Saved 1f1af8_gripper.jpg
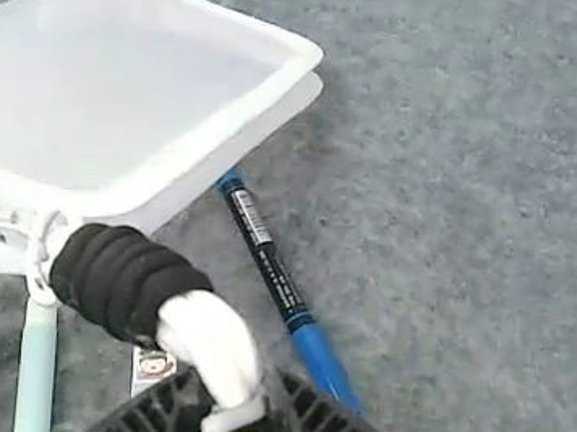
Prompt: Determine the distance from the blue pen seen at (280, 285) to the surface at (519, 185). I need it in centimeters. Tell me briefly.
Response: Roughly 13.1 cm.

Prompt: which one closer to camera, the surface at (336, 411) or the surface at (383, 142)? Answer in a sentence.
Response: That would be the surface at (336, 411).

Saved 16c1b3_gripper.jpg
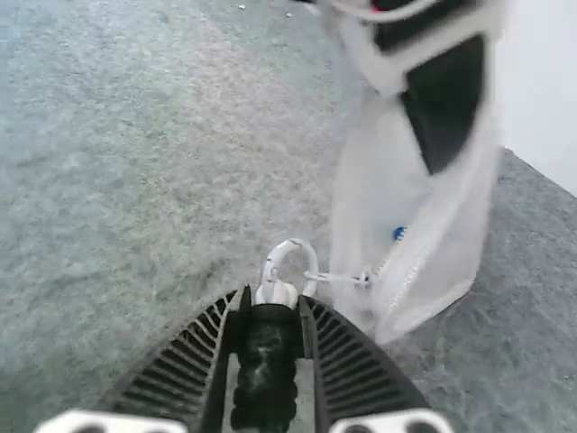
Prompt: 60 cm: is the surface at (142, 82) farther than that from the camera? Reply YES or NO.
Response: NO

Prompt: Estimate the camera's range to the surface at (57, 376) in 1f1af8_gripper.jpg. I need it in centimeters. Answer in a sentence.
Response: Its depth is about 26.8 cm.

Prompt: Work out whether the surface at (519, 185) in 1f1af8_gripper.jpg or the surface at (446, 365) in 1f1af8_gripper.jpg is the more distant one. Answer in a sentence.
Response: That's the surface at (519, 185) in 1f1af8_gripper.jpg.

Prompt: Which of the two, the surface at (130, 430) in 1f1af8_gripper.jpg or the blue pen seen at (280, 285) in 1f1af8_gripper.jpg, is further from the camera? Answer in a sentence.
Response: The blue pen seen at (280, 285) in 1f1af8_gripper.jpg is further.

